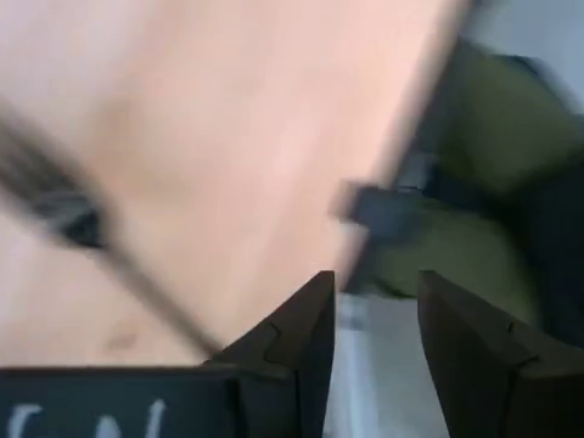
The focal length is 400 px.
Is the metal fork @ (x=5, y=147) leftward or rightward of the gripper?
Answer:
Left, I think.
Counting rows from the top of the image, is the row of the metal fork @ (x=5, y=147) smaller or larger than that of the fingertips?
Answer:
The row number is smaller for the metal fork @ (x=5, y=147).
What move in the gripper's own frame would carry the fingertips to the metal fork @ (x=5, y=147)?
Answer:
It's 14.4 centimeters to the left, 3.1 centimeters up and 5.8 centimeters forward.
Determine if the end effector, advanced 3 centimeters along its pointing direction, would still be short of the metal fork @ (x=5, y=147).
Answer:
yes
